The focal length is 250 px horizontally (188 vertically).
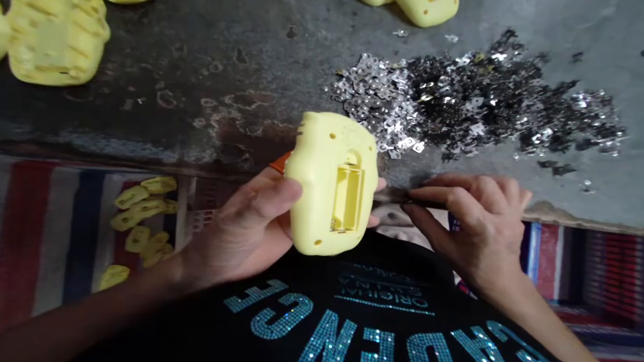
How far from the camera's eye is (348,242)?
15.7 centimetres

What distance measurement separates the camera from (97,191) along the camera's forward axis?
2.912 ft

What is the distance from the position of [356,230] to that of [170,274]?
12.9cm

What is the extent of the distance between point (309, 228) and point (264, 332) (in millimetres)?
73

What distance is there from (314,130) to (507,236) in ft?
0.536

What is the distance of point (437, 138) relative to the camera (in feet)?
0.765

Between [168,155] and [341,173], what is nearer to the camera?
[341,173]

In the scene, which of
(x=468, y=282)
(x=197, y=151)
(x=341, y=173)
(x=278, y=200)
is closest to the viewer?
(x=278, y=200)

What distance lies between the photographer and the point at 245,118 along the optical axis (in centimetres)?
23.9

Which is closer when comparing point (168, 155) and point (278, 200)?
point (278, 200)

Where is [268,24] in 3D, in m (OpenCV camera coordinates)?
(-0.049, -0.196, 0.255)

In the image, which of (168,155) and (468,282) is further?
(168,155)

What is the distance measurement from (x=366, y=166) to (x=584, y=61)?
296 millimetres

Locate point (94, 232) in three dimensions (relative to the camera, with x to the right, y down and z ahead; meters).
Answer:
(-0.735, 0.227, 0.876)

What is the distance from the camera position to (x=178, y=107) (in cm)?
24.1

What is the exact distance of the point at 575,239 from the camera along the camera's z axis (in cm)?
87.6

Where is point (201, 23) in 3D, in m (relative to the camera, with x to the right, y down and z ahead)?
(-0.109, -0.192, 0.254)

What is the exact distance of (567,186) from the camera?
0.749 feet

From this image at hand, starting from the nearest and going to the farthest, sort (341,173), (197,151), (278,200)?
(278,200) → (341,173) → (197,151)

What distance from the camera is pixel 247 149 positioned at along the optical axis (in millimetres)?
234

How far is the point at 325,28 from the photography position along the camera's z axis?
256 millimetres

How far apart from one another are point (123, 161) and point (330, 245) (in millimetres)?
211

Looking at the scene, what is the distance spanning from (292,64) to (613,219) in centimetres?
37.8
